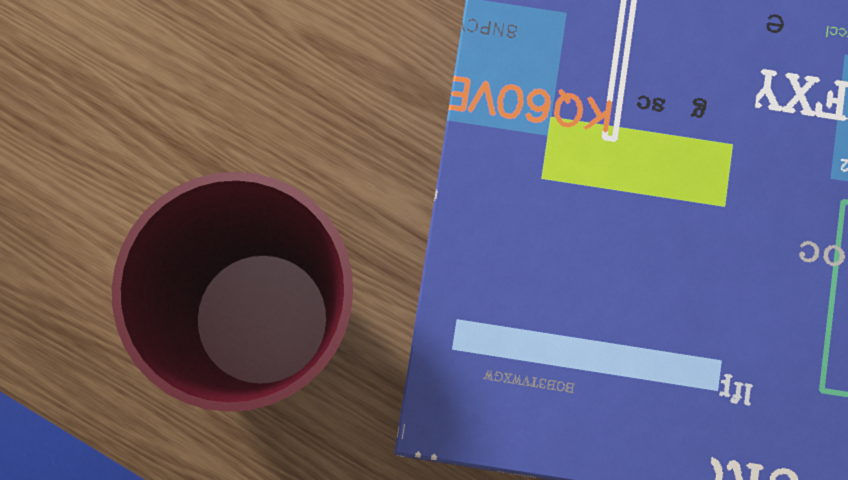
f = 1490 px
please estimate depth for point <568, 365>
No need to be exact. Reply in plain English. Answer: The estimated depth of point <568, 365> from the camera is 21 inches.
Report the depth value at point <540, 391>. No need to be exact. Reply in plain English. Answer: The camera depth at point <540, 391> is 21 inches.
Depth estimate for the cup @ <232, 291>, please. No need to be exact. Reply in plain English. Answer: Relative to the camera, the cup @ <232, 291> sits at a depth of 23 inches.
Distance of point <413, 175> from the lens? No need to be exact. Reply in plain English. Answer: The range from the camera to point <413, 175> is 23 inches.
